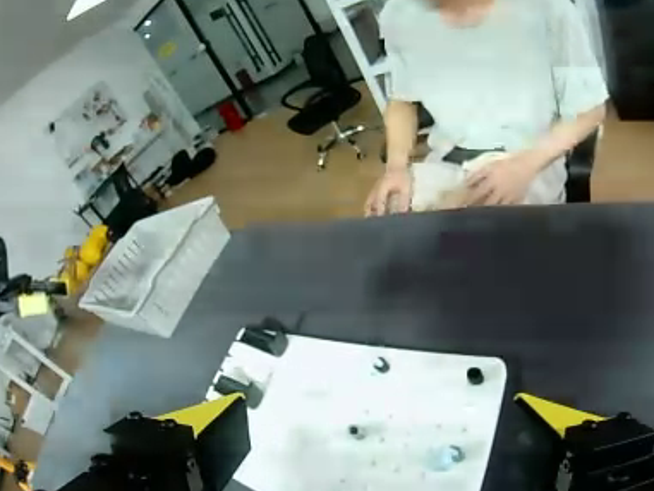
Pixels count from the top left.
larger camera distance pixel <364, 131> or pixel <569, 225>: Pixel <364, 131>.
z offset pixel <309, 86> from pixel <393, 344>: 208.5 centimetres.
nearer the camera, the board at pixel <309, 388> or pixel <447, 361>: Pixel <447, 361>.
